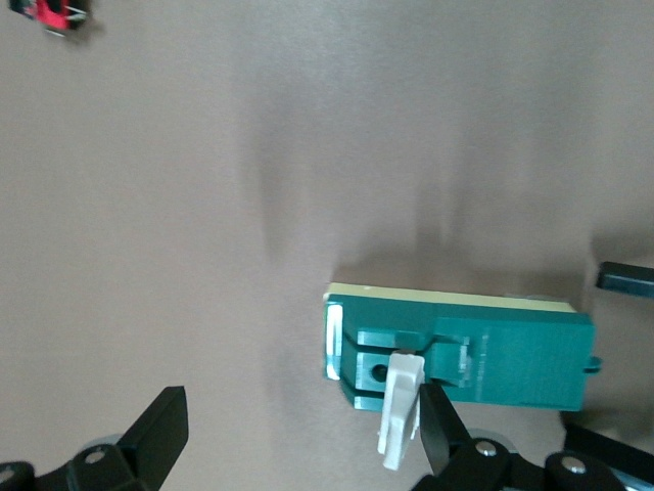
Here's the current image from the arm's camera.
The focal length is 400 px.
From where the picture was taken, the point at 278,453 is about 9.5 inches away.
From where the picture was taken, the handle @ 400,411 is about 6.1 inches away.
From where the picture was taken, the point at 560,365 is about 6.6 inches away.
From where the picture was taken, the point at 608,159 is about 6.9 inches away.
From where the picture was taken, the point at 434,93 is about 7.1 inches away.
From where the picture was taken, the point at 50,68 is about 8.2 inches away.
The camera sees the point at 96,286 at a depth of 9.3 inches.
